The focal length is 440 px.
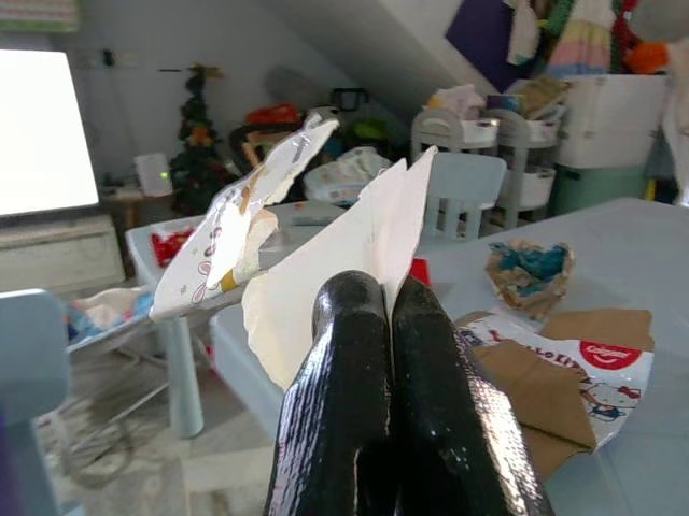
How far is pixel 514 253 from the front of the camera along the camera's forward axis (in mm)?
403

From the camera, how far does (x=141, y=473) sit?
1094mm

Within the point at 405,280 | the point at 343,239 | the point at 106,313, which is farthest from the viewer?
the point at 106,313

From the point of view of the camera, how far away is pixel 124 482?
3.515 feet

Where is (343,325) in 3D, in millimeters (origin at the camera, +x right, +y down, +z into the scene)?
(-1, 12, 70)

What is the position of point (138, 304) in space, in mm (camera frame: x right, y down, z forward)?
(-630, 157, 1315)

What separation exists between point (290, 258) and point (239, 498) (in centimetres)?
107.9

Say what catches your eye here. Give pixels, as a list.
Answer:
- wrapper (324, 230)

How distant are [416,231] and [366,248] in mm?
27

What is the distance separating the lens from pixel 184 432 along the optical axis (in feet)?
3.896

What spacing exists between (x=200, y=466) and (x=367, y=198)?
1187 millimetres

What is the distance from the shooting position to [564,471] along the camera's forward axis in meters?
0.230

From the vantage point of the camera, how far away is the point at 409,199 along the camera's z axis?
11.5 centimetres

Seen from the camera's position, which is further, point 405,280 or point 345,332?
point 405,280

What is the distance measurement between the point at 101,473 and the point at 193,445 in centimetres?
22.0

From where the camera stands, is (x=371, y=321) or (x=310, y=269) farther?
(x=310, y=269)

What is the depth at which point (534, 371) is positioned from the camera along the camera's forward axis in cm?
27.3

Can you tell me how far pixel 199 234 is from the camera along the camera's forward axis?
0.195 m
